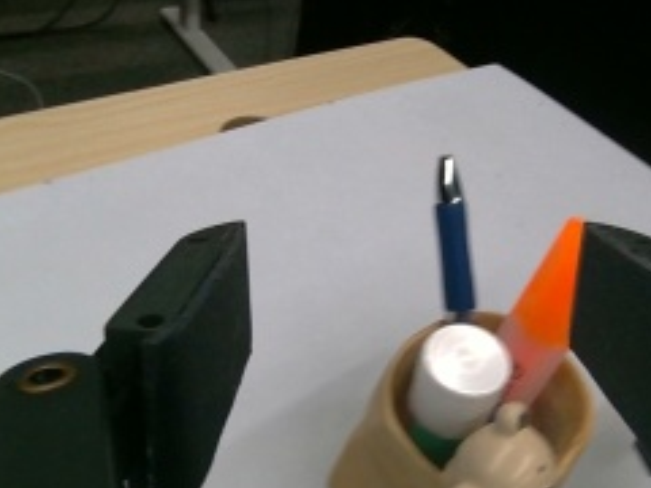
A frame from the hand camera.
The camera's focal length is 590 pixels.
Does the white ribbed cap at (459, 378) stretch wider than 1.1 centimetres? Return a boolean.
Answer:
True
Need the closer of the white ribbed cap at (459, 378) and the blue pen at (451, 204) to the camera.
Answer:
The white ribbed cap
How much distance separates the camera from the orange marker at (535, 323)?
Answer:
About 20 centimetres
